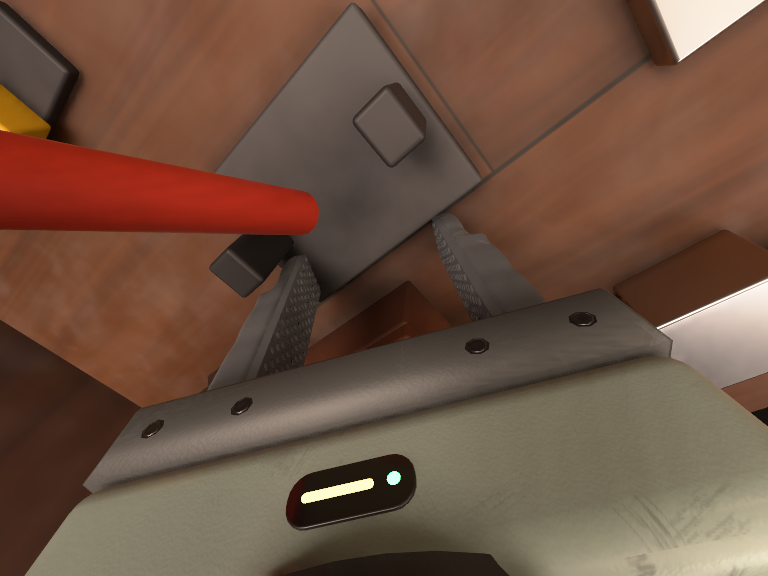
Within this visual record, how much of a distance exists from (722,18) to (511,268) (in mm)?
114

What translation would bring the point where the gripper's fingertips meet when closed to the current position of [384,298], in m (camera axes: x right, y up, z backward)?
(0.006, -0.024, -0.022)

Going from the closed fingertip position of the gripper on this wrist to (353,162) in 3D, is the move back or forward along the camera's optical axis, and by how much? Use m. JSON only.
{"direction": "back", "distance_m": 0.030}

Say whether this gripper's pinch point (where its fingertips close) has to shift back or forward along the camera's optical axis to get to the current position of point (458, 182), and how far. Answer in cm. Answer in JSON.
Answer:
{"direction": "back", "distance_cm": 3.0}

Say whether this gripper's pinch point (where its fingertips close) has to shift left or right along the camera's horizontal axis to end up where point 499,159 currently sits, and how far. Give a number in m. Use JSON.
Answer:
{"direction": "right", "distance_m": 0.060}

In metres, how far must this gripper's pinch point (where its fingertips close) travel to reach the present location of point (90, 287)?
0.201

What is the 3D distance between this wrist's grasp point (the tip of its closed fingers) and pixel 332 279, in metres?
0.026

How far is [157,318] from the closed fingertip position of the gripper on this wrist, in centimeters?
16.9

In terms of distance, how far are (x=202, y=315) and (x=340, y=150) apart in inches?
6.17

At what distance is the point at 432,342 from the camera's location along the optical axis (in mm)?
73

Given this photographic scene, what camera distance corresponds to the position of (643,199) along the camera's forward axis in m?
0.166

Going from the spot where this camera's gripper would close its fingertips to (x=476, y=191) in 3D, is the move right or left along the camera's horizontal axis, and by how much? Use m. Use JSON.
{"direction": "right", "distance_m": 0.052}

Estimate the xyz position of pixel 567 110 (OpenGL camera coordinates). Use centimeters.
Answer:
(8.0, 7.7, -15.0)

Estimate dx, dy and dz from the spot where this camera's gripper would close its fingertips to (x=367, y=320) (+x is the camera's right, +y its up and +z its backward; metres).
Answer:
(-0.004, -0.036, -0.016)

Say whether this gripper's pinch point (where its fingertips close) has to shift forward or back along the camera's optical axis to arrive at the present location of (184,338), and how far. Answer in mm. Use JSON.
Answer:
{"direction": "forward", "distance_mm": 66}

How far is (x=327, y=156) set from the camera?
0.155 metres

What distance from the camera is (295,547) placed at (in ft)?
0.146

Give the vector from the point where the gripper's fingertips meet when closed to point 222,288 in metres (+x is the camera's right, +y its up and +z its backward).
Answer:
(-0.099, -0.018, -0.038)

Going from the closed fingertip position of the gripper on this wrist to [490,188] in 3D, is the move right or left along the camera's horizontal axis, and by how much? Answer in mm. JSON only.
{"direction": "right", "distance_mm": 58}

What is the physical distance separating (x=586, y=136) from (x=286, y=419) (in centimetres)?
16.9
